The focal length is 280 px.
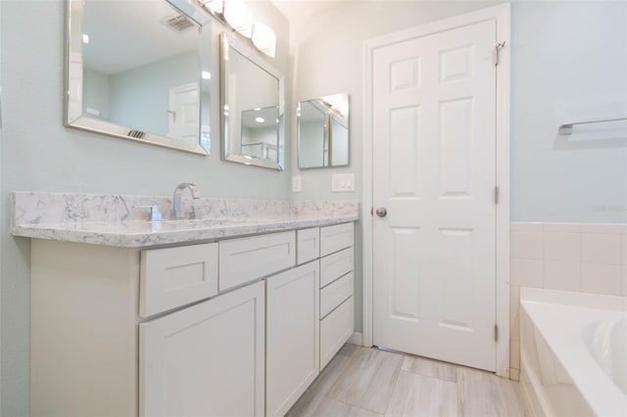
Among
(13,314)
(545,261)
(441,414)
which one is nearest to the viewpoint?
(13,314)

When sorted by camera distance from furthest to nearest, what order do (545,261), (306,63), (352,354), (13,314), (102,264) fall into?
1. (306,63)
2. (352,354)
3. (545,261)
4. (13,314)
5. (102,264)

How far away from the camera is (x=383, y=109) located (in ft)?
6.09

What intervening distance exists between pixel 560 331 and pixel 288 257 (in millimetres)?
1146

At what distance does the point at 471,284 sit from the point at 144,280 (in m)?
1.68

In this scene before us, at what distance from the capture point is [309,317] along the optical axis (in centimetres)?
128

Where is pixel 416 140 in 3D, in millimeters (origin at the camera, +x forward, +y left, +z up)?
(1771, -651, 429)

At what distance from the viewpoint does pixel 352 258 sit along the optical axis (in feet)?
6.09

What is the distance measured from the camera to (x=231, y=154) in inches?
63.9

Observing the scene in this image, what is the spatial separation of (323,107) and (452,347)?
1.78m

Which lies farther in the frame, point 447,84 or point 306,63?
point 306,63

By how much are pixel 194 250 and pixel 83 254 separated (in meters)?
0.27

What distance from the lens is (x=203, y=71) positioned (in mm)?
1419

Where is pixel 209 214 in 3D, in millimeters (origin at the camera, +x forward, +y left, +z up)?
(1463, 543, -33)

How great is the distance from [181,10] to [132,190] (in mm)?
881

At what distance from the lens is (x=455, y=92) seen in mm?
1670

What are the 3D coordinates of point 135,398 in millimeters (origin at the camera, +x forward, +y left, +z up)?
(610, 386, -414)

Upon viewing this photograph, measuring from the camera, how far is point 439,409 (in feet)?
4.28

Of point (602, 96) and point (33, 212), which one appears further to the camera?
point (602, 96)

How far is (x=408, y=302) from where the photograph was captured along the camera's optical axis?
180 centimetres

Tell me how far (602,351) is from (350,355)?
47.2 inches

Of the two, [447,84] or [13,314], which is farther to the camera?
[447,84]

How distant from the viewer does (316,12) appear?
208 cm
